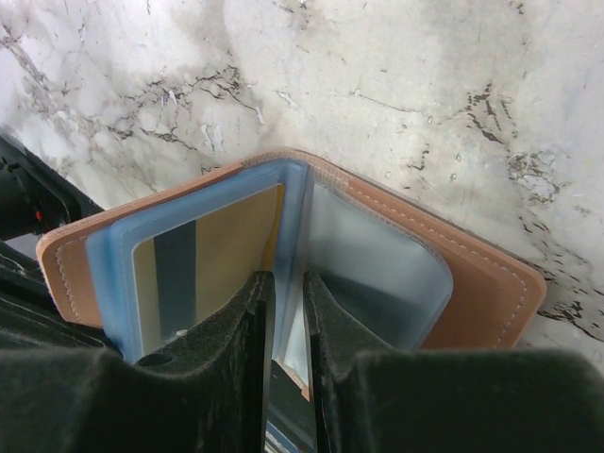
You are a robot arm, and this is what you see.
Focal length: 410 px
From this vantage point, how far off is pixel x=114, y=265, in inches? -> 4.7 inches
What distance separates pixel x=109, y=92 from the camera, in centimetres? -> 21.5 centimetres
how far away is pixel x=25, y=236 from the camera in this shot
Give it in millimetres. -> 382 millimetres
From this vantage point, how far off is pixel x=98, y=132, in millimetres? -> 244 millimetres
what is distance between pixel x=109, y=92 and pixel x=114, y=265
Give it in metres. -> 0.134 metres
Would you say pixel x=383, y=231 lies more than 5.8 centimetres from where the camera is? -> yes
